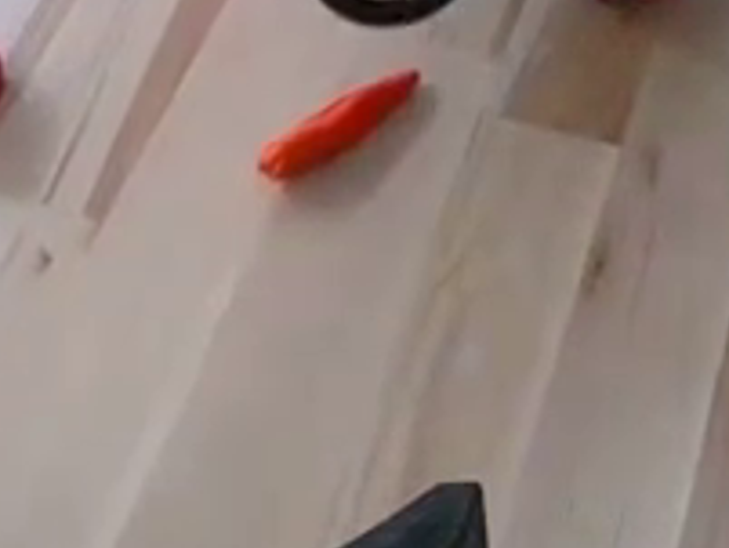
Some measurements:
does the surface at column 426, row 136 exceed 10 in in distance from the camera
Yes.

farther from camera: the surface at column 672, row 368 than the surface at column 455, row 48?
No.

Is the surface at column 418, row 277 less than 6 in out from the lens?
No.

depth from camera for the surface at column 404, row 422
12.3 in.

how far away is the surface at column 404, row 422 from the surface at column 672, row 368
2.9 in.

